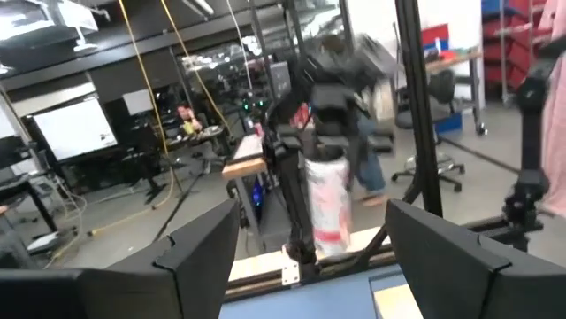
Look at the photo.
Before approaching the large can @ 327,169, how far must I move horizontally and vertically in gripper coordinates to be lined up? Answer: Right 5.6 centimetres, then down 11.4 centimetres.
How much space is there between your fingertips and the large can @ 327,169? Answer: Approx. 36.2 centimetres.
